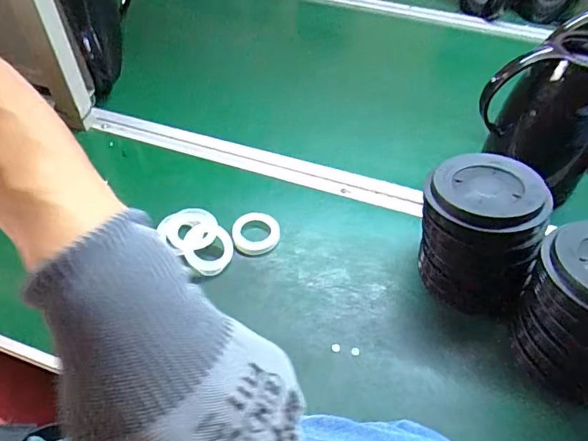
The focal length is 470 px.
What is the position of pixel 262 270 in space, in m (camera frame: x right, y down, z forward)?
(-0.037, 0.058, 0.551)

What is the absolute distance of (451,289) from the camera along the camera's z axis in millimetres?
522

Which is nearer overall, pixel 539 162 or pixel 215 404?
pixel 215 404

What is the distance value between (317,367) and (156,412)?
1.124 feet

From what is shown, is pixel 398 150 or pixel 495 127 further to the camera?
pixel 398 150

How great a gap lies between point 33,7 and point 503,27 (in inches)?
36.11

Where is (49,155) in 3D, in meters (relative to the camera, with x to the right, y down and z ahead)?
(-0.108, -0.029, 0.207)

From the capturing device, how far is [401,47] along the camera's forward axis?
4.005 ft

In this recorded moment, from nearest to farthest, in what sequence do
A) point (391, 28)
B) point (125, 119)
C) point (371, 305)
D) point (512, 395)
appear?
point (512, 395), point (371, 305), point (125, 119), point (391, 28)

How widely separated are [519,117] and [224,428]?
1.854ft

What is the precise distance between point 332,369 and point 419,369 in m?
0.09

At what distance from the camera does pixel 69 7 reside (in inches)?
25.57

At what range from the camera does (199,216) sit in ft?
1.90

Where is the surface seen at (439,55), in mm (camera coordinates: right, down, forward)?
(378, -428, 1216)

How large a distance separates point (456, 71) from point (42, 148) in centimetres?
122.7

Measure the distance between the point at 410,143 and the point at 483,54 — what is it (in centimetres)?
38.0

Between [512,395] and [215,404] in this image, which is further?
[512,395]

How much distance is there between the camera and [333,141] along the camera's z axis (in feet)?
5.19

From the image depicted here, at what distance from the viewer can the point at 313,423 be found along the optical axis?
1.154ft

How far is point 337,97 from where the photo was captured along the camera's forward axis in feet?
4.81

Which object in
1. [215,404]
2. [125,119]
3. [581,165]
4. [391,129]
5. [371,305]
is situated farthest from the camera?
[391,129]

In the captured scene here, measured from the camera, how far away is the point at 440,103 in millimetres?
1367

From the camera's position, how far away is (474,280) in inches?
19.97
